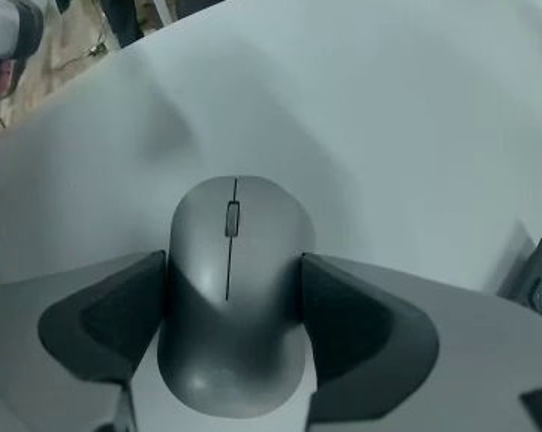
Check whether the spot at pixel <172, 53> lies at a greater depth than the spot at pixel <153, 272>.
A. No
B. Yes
B. Yes
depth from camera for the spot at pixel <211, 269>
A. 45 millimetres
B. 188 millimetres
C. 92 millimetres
C. 92 millimetres
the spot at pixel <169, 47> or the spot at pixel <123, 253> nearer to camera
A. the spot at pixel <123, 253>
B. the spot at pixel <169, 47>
A. the spot at pixel <123, 253>
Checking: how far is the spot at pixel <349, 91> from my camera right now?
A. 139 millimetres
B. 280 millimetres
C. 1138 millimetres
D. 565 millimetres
A. 139 millimetres
